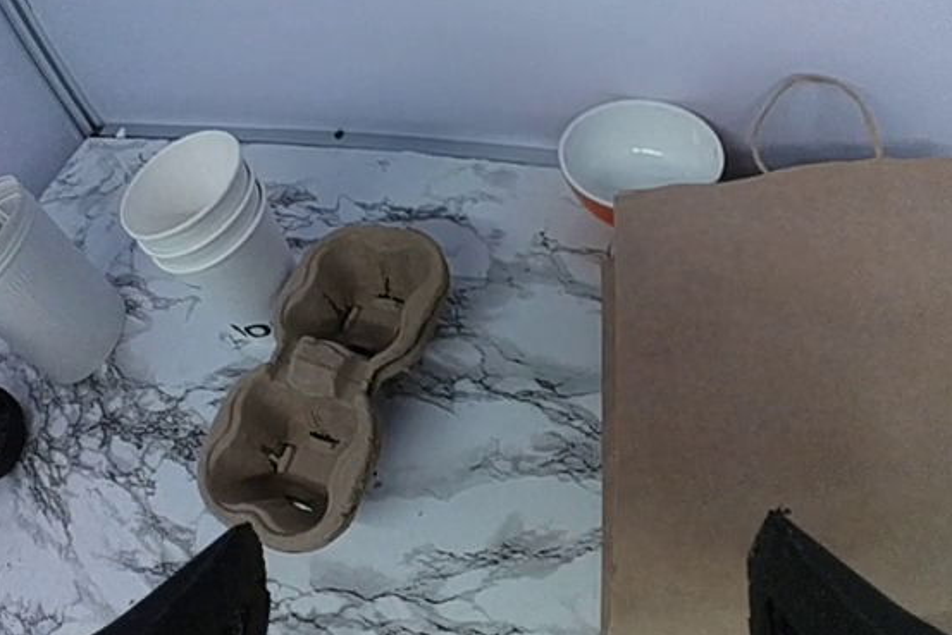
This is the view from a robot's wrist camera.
Q: Give the lateral move that would center the gripper on the bag at (827, 389). I need it in mm.
A: right 139
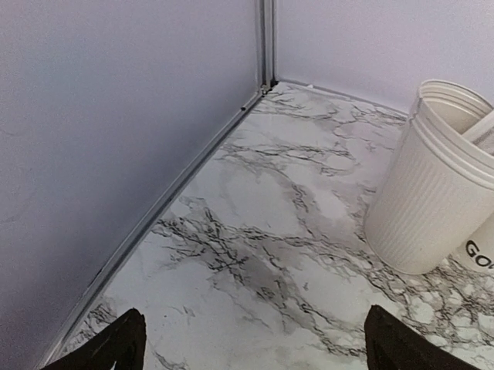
Q: Give the lateral move that would center the gripper on the canister at (432, 193). I need it in mm.
A: right 126
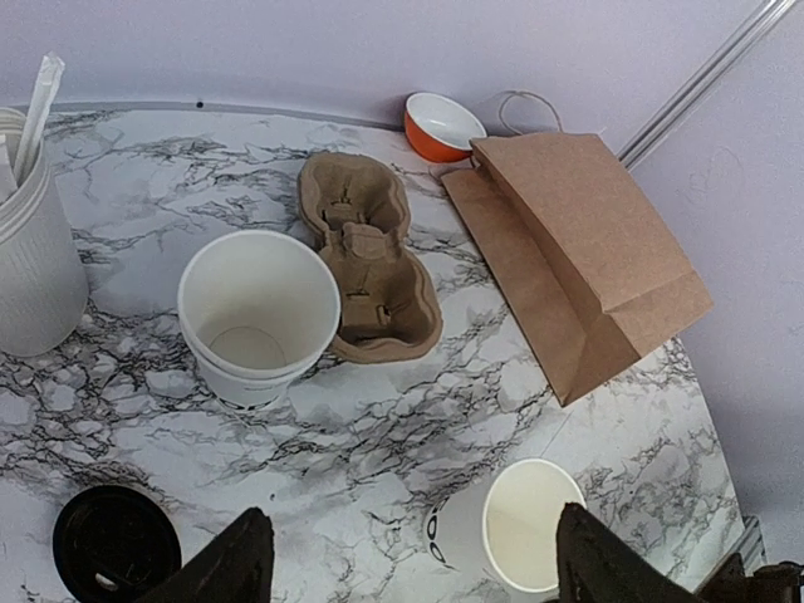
Q: Give the lateral move that would center the gripper on the black lid at (114, 547). I need it in mm.
A: left 199
